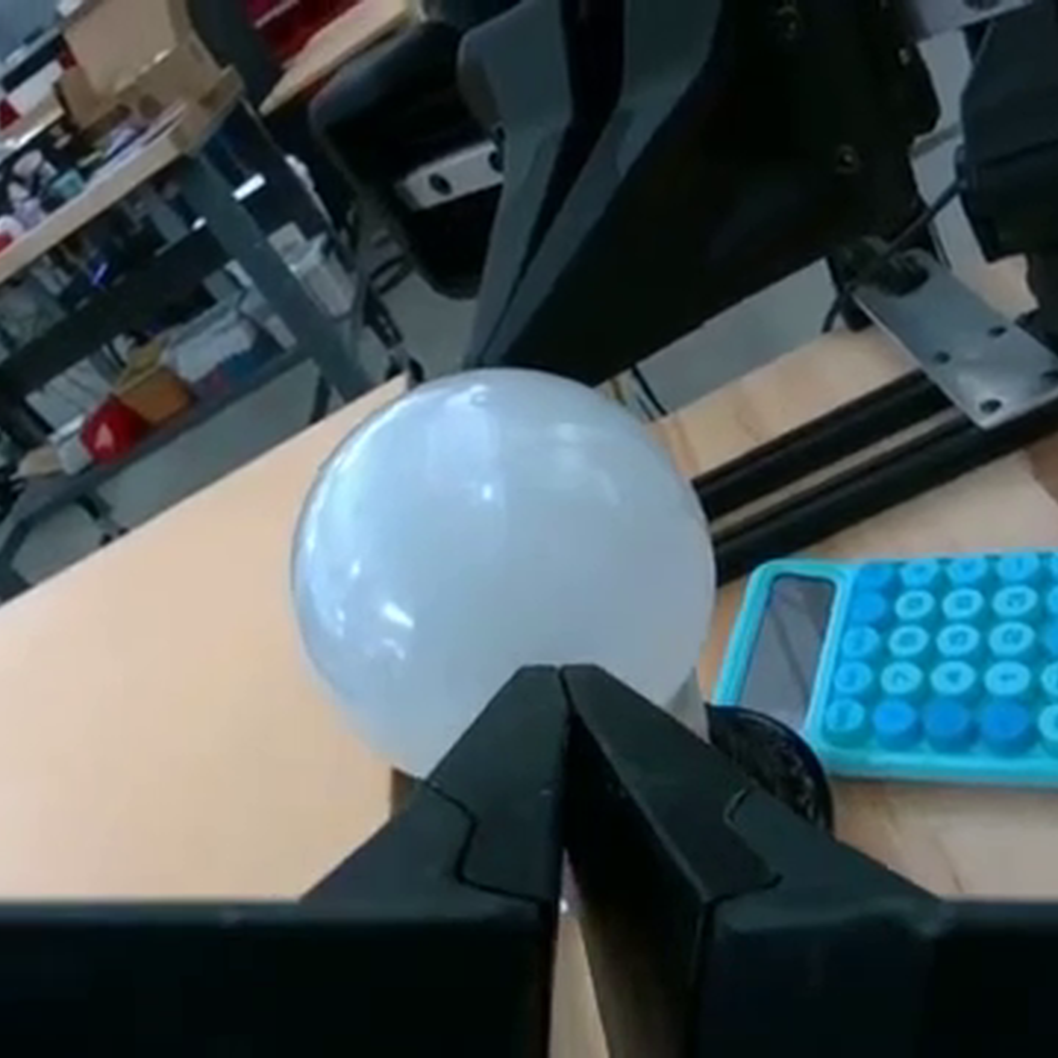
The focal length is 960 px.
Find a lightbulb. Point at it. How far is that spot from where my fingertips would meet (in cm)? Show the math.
Where the fingertips would meet: at (561, 704), depth ≈ 11.0 cm
Lightbulb: at (501, 533), depth ≈ 12.3 cm
Ahead = object depth − fingertip depth = 12.3 − 11.0 = 1.3 cm
Right of the fingertips ≈ -0.7 cm
Down from the fingertips ≈ -2.0 cm
Distance = √(ahead² + right² + down²) = √(1.3² + (-0.7)² + (-2.0)²) = 2.5 cm
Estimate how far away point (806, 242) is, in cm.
16.3
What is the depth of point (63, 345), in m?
2.888
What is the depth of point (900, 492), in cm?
48.1
